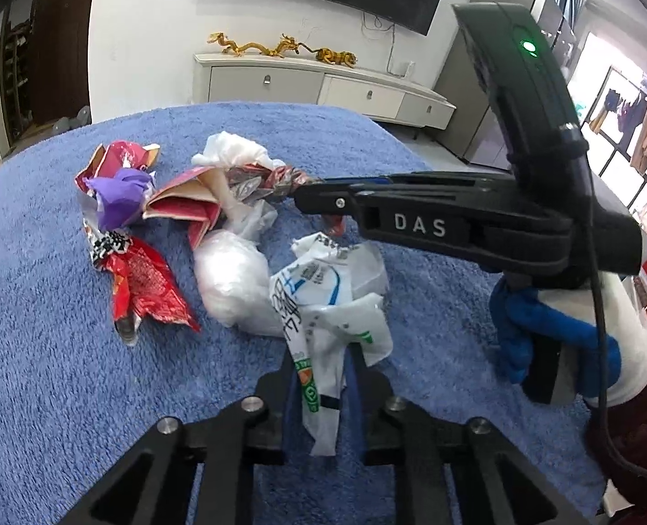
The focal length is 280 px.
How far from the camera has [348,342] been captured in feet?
0.389

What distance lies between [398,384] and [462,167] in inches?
83.09

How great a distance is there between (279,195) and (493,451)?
0.177m

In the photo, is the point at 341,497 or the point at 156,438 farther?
the point at 341,497

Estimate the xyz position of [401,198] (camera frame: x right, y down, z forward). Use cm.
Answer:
(2.6, -2.2, 9.1)

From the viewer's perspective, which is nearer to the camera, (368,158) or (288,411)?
(288,411)

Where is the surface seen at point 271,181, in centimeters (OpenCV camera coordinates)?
(-3.4, -5.4, 17.9)

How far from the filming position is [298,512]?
3.21 inches

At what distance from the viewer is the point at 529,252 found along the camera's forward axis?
6.9 centimetres

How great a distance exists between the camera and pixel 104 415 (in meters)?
0.084

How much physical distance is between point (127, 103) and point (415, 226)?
5.426ft

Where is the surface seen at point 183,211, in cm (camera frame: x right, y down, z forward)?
(-6.9, -2.6, 12.4)

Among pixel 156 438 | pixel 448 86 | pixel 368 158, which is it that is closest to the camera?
pixel 156 438

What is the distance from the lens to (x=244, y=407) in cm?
7.5

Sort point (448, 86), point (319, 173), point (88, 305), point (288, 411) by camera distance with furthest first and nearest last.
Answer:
1. point (448, 86)
2. point (319, 173)
3. point (88, 305)
4. point (288, 411)

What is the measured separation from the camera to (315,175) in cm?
24.2

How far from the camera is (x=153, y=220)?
0.163 meters

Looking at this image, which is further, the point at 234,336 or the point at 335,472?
the point at 234,336

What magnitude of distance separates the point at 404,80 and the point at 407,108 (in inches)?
11.61

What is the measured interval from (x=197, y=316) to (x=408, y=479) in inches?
4.67

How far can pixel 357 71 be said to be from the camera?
1.324 metres

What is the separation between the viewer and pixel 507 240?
7.2 centimetres
